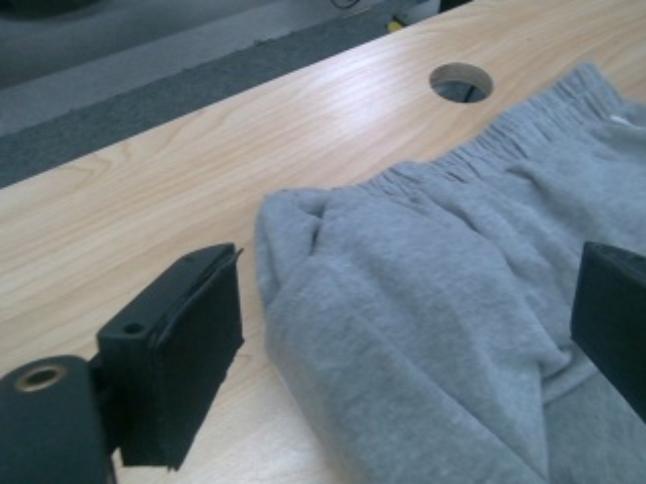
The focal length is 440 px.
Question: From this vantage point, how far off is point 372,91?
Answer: Around 13.0 inches.

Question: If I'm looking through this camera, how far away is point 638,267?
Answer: Its depth is about 3.1 inches.

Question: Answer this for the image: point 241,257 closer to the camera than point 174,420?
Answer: no

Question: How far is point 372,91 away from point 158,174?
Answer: It's about 6.5 inches.

